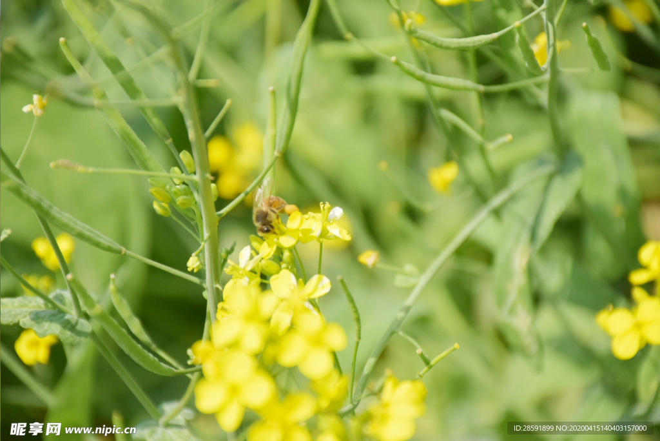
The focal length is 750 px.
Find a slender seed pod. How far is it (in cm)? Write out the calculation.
Location: (597, 49)
Edges: (582, 23), (607, 70)
Size in the image = √((607 - 582)² + (70 - 23)²) = 53 px
Actual size ≈ 2.2 cm
Distance from the camera = focal length × actual size / size in the image = 750 × 2.2 / 53 = 31.1 cm
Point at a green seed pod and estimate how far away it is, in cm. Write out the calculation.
Location: (527, 52)
Edges: (516, 28), (537, 74)
Size in the image = √((537 - 516)² + (74 - 28)²) = 51 px
Actual size ≈ 2.2 cm
Distance from the camera = focal length × actual size / size in the image = 750 × 2.2 / 51 = 32.4 cm
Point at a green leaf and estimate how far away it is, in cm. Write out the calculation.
Location: (557, 198)
Edges: (533, 250), (577, 155)
Size in the image = √((577 - 533)² + (250 - 155)²) = 105 px
Actual size ≈ 5.3 cm
Distance from the camera = focal length × actual size / size in the image = 750 × 5.3 / 105 = 37.9 cm
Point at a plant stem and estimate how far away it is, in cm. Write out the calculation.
Location: (437, 266)
Edges: (342, 412), (548, 166)
Size in the image = √((548 - 342)² + (412 - 166)²) = 321 px
Actual size ≈ 15.1 cm
Distance from the camera = focal length × actual size / size in the image = 750 × 15.1 / 321 = 35.3 cm
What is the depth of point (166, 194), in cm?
29.1
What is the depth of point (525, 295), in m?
0.376
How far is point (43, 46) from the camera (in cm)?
52.5
